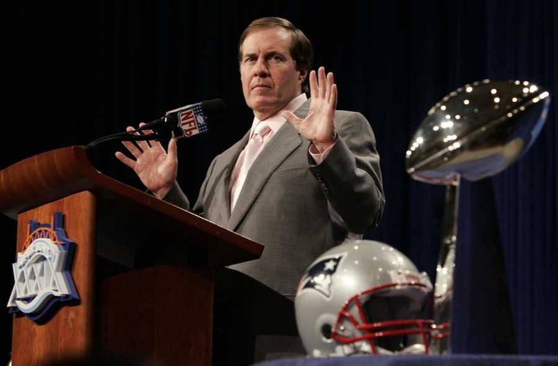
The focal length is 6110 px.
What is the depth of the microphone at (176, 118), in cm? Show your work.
Edge pixels: (136, 132), (225, 107)
Actual size across the view ≈ 18.4 cm
Apparent size = √((225 − 136)² + (132 − 107)²) = 92 px
Depth = focal length × actual size / apparent size = 6110 × 18.4 / 92 = 1222.0 cm
